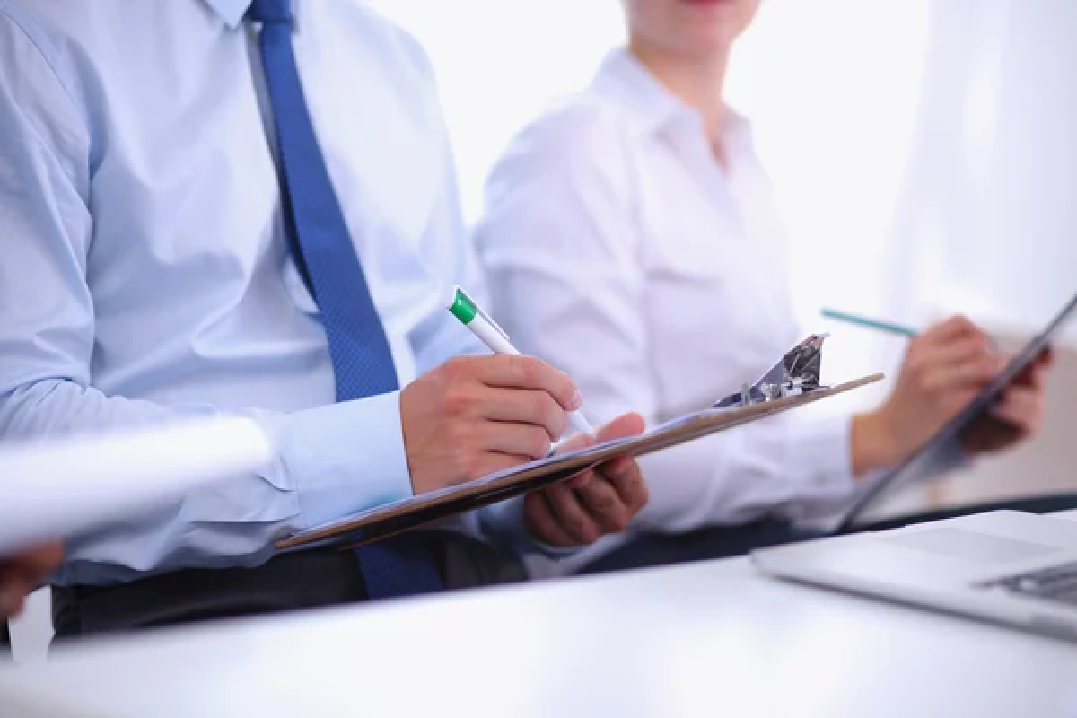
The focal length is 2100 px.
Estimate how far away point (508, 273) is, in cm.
135.5
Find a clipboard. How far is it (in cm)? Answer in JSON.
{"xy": [539, 471], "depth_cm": 96.4}
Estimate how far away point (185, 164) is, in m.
1.110
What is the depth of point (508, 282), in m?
1.355
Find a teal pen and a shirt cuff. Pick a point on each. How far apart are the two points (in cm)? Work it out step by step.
Teal pen: at (869, 323), depth: about 136.6 cm
Shirt cuff: at (341, 456), depth: about 110.5 cm
Offset across the image: about 32.7 cm
Depth offset = 136.6 - 110.5 = 26.1 cm
Distance = sqrt(offset across the image^2 + depth offset^2) = sqrt(32.7^2 + 26.1^2) = 41.8 cm
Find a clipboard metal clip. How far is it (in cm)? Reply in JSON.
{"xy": [783, 376], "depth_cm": 99.5}
